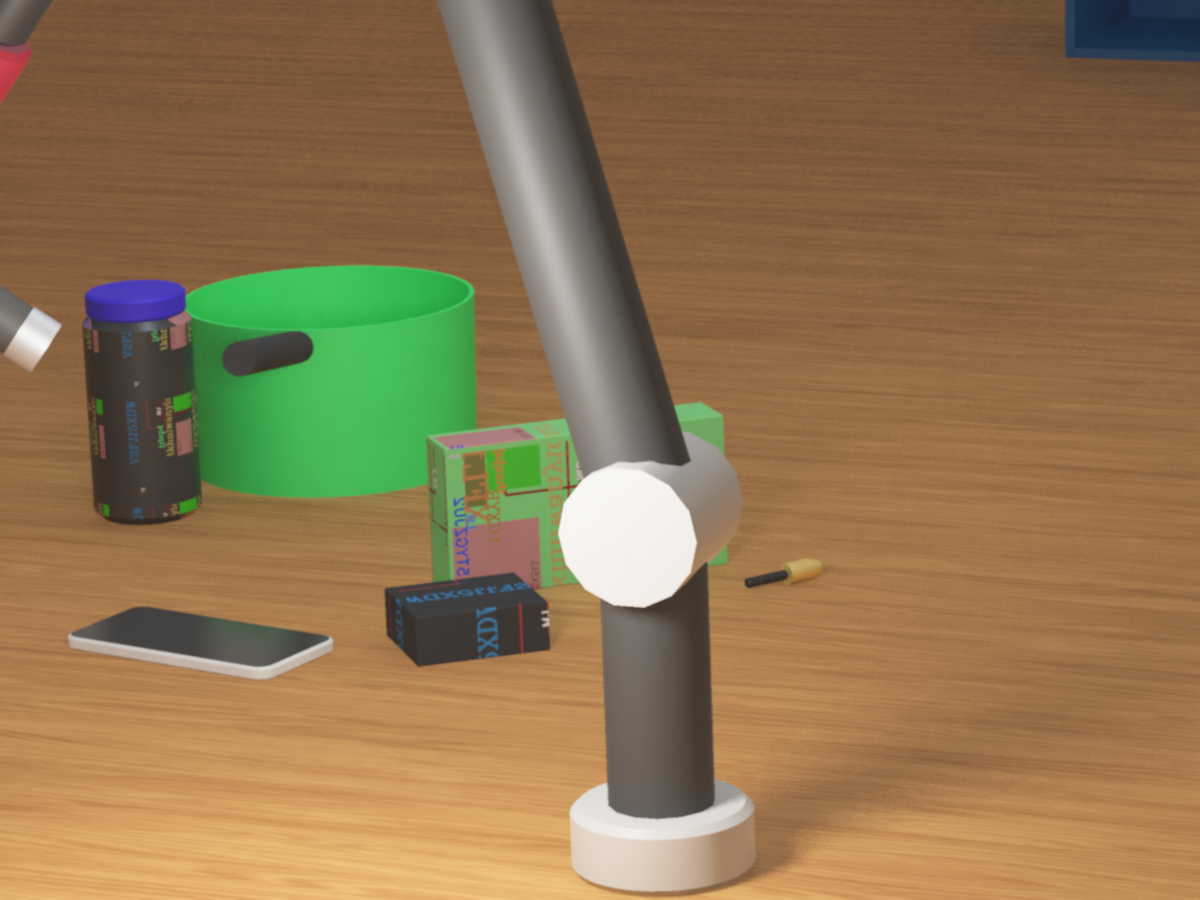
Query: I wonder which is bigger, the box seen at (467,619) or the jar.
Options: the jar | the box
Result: the jar
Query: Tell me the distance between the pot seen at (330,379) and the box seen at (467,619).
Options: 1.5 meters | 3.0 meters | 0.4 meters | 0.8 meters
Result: 0.4 meters
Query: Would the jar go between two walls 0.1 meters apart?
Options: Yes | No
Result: Yes
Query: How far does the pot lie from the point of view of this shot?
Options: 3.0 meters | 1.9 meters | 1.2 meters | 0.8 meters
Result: 3.0 meters
